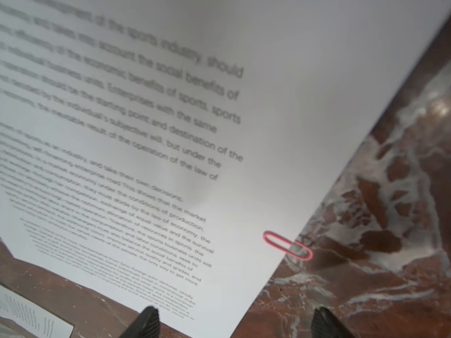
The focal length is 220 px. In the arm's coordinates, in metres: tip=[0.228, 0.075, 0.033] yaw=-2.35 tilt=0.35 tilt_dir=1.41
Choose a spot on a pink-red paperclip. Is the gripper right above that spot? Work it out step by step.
Pink-red paperclip: pixel (276, 236)
Spot straight below the gripper: (251, 261)
Offset right in the picture ~ 0.010 m
Offset up in the picture ~ 0.021 m
Picture right, in the arm's axes = (cos(yaw), sin(yaw)) = (cos(-2.35), sin(-2.35)) = (-0.703, -0.711)
Picture up, in the arm's axes = (-sin(yaw), cos(yaw)) = (0.711, -0.703)
Move = offset right * picture right + offset up * picture up = 0.010 * (-0.703, -0.711) + 0.021 * (0.711, -0.703) = (0.008, -0.022) m
New position = tip + move = (0.228, 0.075) + (0.008, -0.022) = (0.236, 0.053) m
Distance to move = sqrt(0.008**2 + (-0.022)**2) = 0.023 m
Lined up (within 0.02 m)? 0.023 >= 0.02, so no
